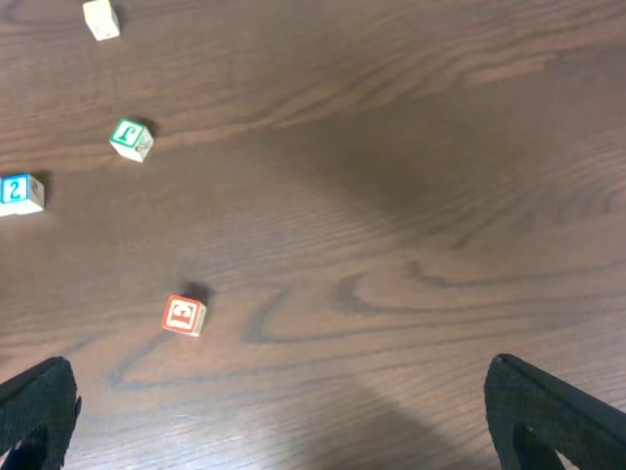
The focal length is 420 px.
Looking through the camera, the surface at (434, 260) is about 43.7 cm away.
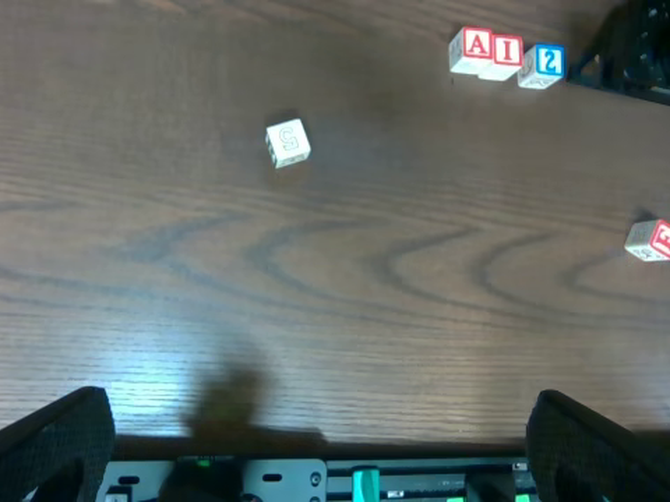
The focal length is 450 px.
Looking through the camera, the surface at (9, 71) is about 36.8 cm away.
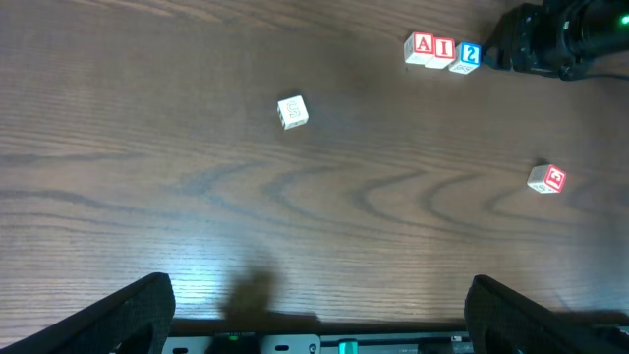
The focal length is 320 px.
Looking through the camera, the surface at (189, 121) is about 39.5 cm away.
